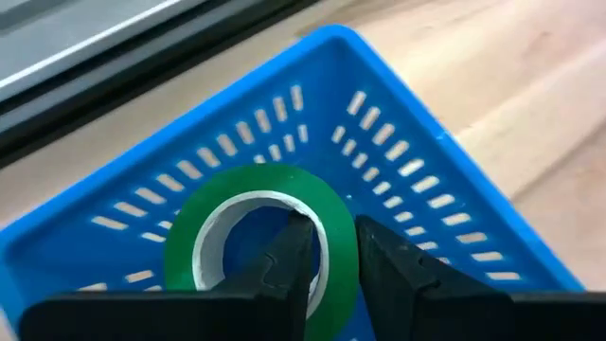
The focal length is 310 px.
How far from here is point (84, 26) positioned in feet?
0.49

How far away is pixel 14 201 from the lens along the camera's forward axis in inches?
5.13

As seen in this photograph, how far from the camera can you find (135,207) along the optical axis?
0.326 feet

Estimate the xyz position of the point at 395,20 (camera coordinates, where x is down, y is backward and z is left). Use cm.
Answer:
(-7.8, -15.6, -4.6)

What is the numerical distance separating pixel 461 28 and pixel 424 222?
10.9 cm

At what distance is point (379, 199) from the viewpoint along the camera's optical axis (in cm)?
12.7

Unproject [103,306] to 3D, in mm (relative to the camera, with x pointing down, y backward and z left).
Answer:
(16, -36, 24)

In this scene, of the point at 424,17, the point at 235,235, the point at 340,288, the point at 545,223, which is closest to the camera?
the point at 340,288

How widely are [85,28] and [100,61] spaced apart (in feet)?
0.13

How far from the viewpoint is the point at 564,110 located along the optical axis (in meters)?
0.15

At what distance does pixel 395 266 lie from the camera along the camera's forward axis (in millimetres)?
69

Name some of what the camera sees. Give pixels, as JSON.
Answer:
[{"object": "green tape roll", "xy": [260, 241]}]

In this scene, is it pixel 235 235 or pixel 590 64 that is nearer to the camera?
pixel 235 235

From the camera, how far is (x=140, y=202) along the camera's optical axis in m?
0.09

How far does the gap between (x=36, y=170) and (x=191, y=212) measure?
0.296 feet

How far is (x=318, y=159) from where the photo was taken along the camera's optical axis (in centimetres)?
13.6

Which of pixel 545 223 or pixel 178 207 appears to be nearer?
pixel 178 207

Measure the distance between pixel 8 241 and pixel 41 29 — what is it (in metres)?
0.13
